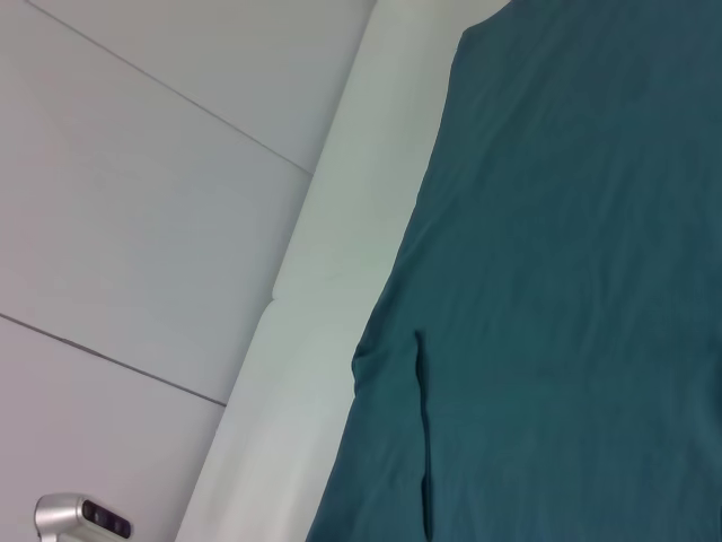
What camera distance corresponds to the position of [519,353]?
47.8cm

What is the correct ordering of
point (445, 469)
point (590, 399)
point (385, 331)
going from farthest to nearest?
point (385, 331) > point (445, 469) > point (590, 399)

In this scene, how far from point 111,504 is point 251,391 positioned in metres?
0.215

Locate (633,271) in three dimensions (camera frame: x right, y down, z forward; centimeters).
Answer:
(16.4, -0.1, 42.6)

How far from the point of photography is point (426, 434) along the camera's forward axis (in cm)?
52.6

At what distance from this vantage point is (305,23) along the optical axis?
1119 mm

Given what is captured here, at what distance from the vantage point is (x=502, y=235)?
1.842ft

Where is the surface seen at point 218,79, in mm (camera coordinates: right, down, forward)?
(-222, -287, 1020)

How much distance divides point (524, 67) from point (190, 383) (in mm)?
589

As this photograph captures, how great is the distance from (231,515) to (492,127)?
0.499 metres

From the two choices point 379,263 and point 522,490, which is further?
point 379,263

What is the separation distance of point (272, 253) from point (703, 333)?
0.735 m

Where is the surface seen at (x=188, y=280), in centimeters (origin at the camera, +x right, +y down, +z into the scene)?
(-24.8, 1.0, 94.8)

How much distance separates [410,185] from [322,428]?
0.922 ft

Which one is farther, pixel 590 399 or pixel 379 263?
pixel 379 263

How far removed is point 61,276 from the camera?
33.89 inches

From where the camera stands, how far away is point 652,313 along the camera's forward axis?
1.308ft

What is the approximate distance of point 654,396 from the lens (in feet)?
1.220

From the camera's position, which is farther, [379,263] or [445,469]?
[379,263]

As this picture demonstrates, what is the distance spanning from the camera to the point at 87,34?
0.928 meters

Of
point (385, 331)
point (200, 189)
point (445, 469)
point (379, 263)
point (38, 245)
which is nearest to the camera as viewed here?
point (445, 469)

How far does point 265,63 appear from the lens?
1067mm

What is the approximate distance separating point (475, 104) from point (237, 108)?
1.482 feet
